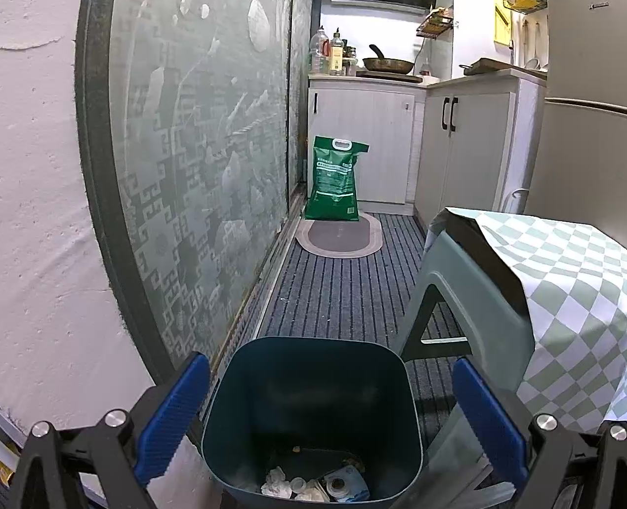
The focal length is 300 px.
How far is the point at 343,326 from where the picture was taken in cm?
83.1

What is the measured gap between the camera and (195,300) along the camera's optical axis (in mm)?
444

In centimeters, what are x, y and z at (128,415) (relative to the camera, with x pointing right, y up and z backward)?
(-5.3, -4.4, -6.5)

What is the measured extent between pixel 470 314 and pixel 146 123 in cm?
40.3

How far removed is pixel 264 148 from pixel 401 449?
74.1 cm

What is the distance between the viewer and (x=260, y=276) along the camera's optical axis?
813 mm

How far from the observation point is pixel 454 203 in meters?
0.975

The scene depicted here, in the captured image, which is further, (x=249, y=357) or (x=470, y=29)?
(x=470, y=29)

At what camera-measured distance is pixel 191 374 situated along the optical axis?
0.093 metres

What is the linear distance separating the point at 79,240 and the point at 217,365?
16.57 inches

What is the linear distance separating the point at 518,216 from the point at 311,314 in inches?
25.45

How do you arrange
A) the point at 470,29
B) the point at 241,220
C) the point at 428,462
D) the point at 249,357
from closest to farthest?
the point at 428,462 → the point at 249,357 → the point at 241,220 → the point at 470,29

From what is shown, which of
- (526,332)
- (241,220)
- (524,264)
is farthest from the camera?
(241,220)

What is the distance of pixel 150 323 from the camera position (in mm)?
305

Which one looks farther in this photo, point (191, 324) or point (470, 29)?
point (470, 29)

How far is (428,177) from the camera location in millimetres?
1295

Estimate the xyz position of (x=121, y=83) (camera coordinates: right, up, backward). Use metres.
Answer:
(-0.188, 0.169, -0.217)

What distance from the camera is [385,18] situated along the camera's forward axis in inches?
58.20

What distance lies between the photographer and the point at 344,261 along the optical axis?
115.3 cm

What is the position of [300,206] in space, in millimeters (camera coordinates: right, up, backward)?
(-64, 226, -1423)

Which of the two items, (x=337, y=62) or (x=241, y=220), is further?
(x=337, y=62)

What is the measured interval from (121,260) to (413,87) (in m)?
1.489

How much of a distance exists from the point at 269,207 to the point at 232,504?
763mm
